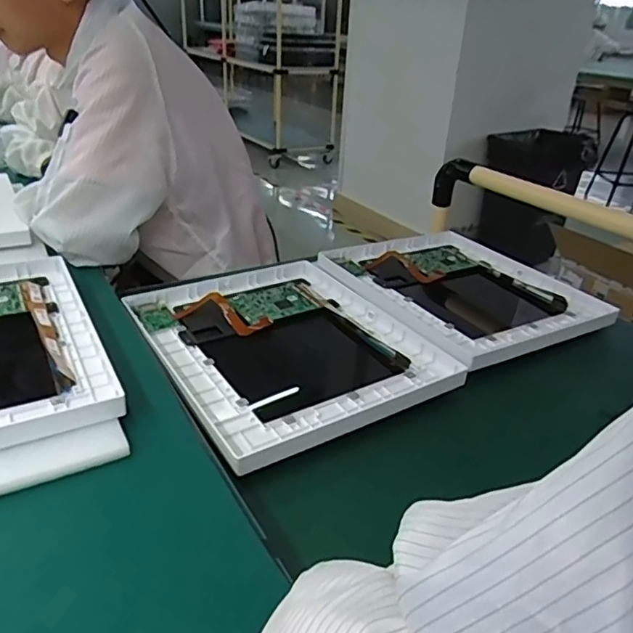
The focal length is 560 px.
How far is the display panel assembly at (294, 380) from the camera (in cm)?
60.0
